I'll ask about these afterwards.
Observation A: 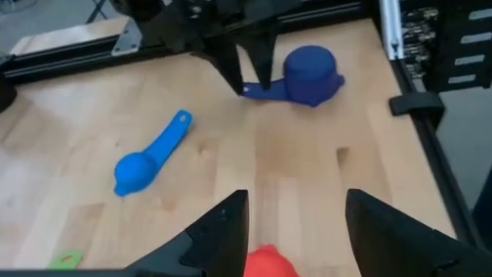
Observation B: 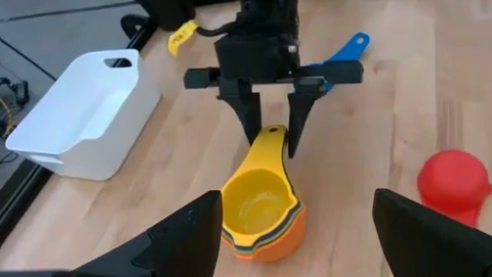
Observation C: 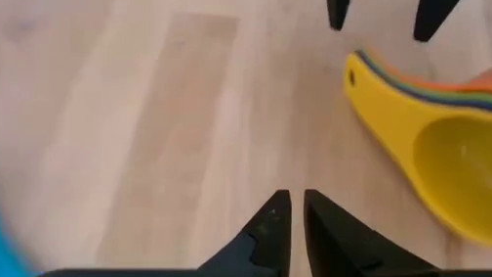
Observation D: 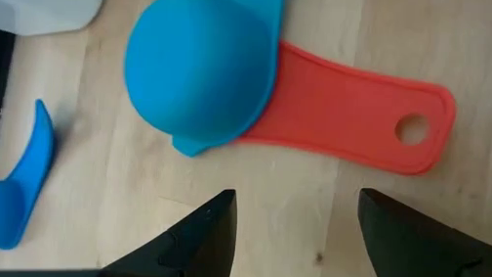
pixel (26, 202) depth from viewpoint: 24 centimeters
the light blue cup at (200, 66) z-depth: 12 centimeters
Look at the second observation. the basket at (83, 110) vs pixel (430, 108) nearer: pixel (430, 108)
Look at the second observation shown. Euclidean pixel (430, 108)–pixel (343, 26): 22 centimeters
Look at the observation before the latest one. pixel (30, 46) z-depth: 23 centimeters
